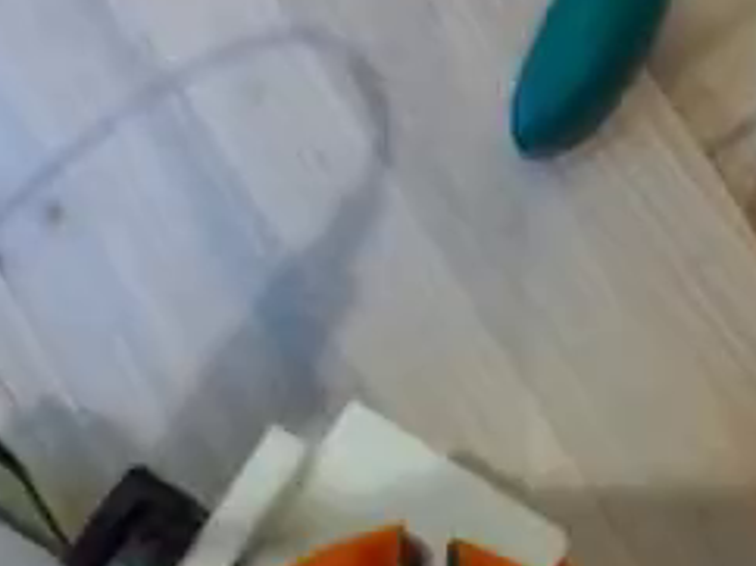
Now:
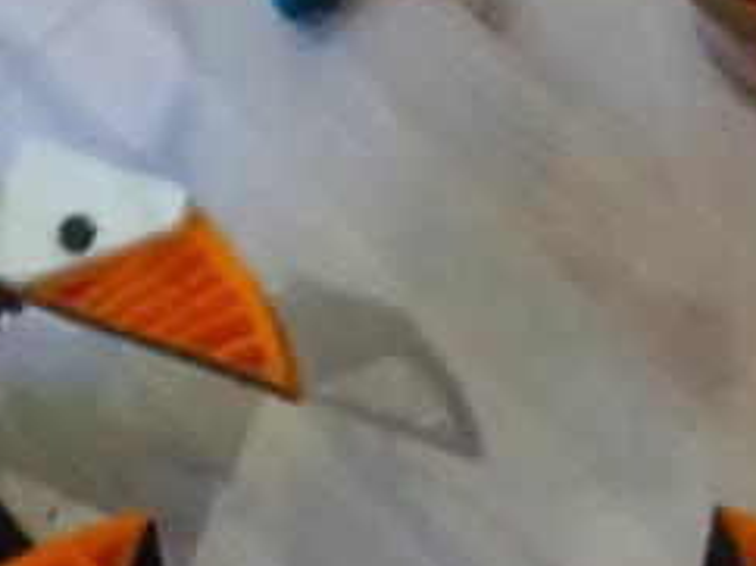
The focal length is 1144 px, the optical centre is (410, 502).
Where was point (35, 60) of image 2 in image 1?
[173, 87]
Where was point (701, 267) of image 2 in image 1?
out of view
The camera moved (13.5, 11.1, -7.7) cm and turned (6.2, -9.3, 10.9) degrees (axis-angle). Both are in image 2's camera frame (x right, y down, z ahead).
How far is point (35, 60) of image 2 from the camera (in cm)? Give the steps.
In image 1: (173, 87)
Lens distortion: small
Without the rotation = (173, 87) rotated by (-6.2, 9.3, -10.9) degrees = (307, 262)
Shift in x = 307 − 35 = 272 px
Pixels from centre = 307 − 410 = -103 px
Depth = (focal length × move right − pixels from centre × move ahead) / shift = (1144 × 13.5 − (-103) × (-7.7)) / 272 = (15444 − 793.1) / 272 = 14650.9 / 272 = 53.9 cm
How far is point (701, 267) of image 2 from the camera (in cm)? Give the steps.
In image 1: out of view, so can't triangulate
Estimated depth ≈ 42.9 cm
